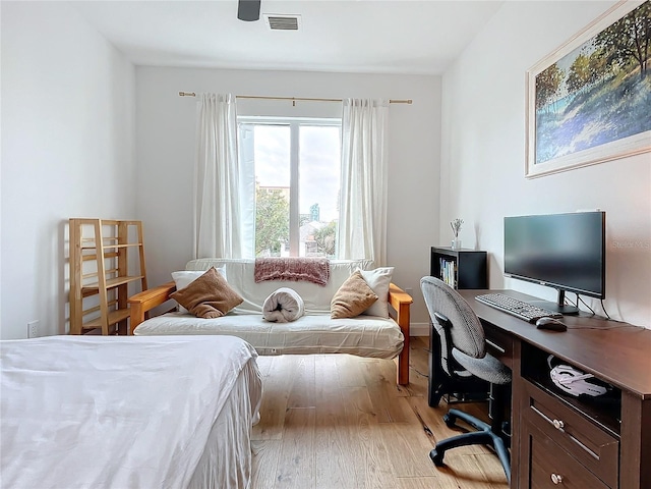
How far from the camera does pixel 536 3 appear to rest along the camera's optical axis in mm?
2174

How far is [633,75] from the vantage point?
151 centimetres

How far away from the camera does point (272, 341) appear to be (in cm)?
246

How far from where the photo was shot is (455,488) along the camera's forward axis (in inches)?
63.9

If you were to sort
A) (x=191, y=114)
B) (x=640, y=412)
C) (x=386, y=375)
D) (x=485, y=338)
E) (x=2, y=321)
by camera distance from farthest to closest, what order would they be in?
(x=191, y=114), (x=386, y=375), (x=2, y=321), (x=485, y=338), (x=640, y=412)

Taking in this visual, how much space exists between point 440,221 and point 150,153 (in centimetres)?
315

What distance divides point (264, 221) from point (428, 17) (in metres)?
2.33

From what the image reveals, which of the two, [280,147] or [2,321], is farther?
[280,147]

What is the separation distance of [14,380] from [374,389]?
2.12m

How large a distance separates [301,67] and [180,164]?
62.9 inches

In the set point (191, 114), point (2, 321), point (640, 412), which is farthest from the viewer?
point (191, 114)

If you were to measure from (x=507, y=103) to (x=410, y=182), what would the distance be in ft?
4.46

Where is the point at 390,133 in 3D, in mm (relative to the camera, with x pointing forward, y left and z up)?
(3729, -693, 1184)

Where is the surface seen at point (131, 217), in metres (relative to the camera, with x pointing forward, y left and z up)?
(3.57, 1.99, 0.28)

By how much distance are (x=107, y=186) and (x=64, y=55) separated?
1055mm

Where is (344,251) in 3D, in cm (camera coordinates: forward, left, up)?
(360, -19, -7)

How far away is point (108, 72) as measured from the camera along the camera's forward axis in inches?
123

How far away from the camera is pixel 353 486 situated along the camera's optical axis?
5.38 ft

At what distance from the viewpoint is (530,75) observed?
2229 mm

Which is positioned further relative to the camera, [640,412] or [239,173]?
[239,173]

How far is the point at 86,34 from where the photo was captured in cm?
283

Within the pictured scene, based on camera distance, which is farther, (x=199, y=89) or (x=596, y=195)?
(x=199, y=89)

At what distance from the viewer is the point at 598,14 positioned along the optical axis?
170cm
